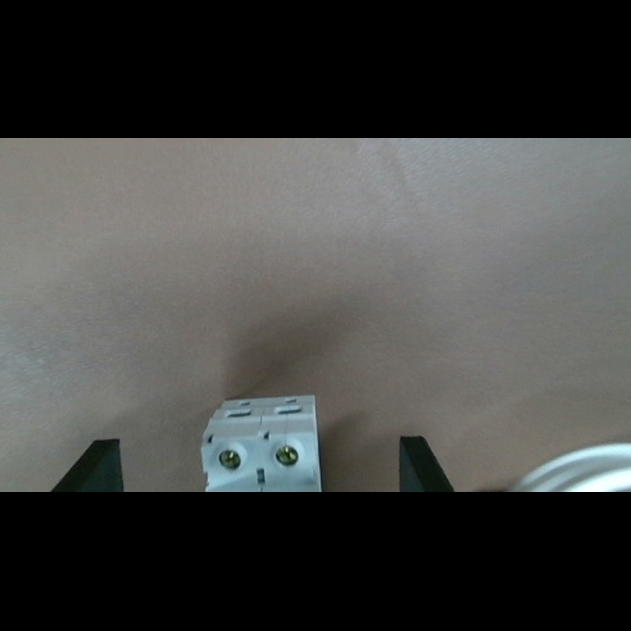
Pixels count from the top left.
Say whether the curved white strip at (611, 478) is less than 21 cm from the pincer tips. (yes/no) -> Yes
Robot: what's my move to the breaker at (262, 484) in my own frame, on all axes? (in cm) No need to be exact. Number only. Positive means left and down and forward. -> +0, +1, -1
